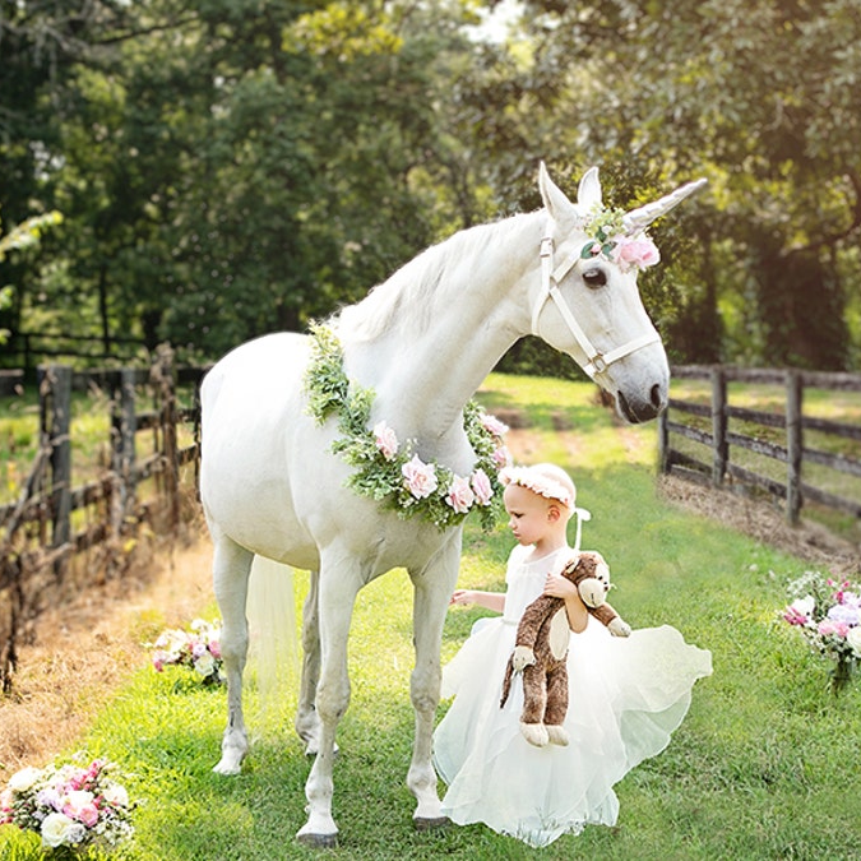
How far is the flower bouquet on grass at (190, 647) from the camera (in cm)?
544.5
